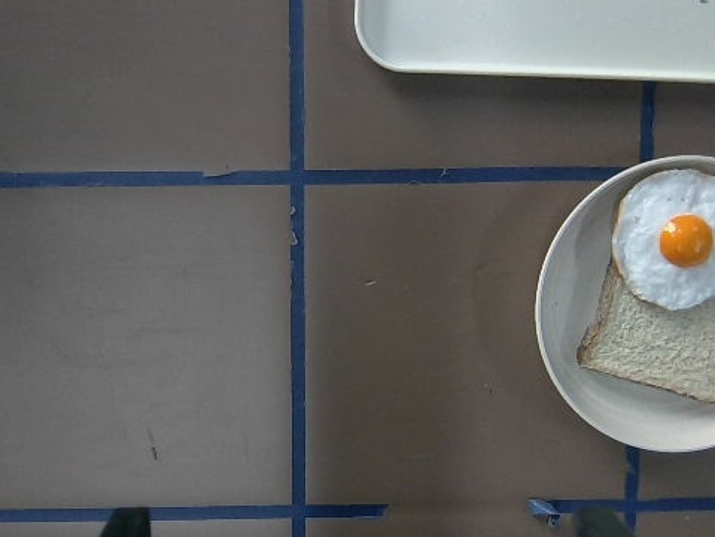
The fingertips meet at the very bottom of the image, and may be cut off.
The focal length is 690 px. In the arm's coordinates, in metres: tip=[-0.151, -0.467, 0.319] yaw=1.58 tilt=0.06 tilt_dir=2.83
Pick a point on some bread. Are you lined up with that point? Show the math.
Bread: at (687, 352)
Where the gripper would land: (314, 334)
Error right in the image ≈ 0.251 m
Error up in the image ≈ -0.014 m
Image right, in the arm's axes = (cos(yaw), sin(yaw)) = (cos(1.58), sin(1.58)) = (-0.009, 1.000)
Image up, in the arm's axes = (-sin(yaw), cos(yaw)) = (-1.000, -0.009)
Move = error right × image right + error up × image up = 0.251 × (-0.009, 1.000) + (-0.014) × (-1.000, -0.009) = (0.012, 0.251) m
Target = tip + move = (-0.151, -0.467) + (0.012, 0.251) = (-0.139, -0.216) m
Length of the move = √(0.012² + 0.251²) = 0.251 m
Lined up (within 0.02 m)? 0.251 ≥ 0.02, so no
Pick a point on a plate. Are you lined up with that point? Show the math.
Plate: at (647, 416)
Where the gripper would land: (314, 334)
Error right in the image ≈ 0.228 m
Error up in the image ≈ -0.060 m
Image right, in the arm's axes = (cos(yaw), sin(yaw)) = (cos(1.58), sin(1.58)) = (-0.009, 1.000)
Image up, in the arm's axes = (-sin(yaw), cos(yaw)) = (-1.000, -0.009)
Move = error right × image right + error up × image up = 0.228 × (-0.009, 1.000) + (-0.060) × (-1.000, -0.009) = (0.058, 0.229) m
Target = tip + move = (-0.151, -0.467) + (0.058, 0.229) = (-0.093, -0.238) m
Length of the move = √(0.058² + 0.229²) = 0.236 m
Lined up (within 0.02 m)? 0.236 ≥ 0.02, so no
